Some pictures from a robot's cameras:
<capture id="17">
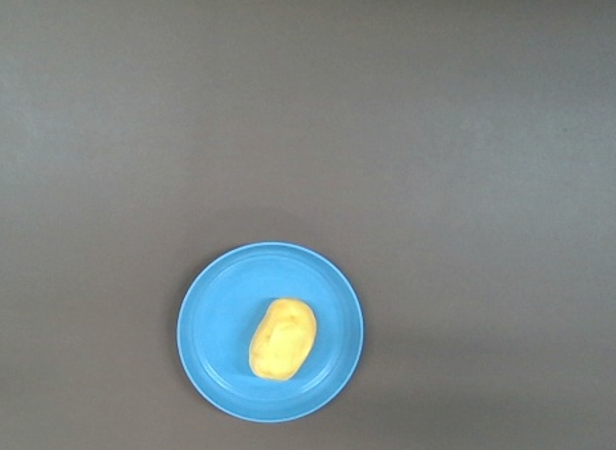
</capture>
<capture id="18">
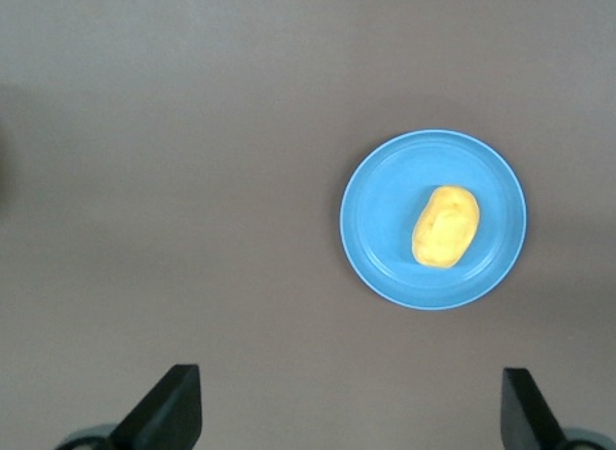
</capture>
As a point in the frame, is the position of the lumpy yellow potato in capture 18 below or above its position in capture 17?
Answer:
above
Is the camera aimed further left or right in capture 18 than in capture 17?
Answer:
left
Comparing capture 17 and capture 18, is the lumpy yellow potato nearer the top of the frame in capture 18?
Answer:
yes
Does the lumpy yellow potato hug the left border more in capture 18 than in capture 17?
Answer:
no
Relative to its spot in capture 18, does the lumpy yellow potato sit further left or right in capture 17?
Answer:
left
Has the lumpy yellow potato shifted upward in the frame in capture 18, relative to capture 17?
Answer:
yes
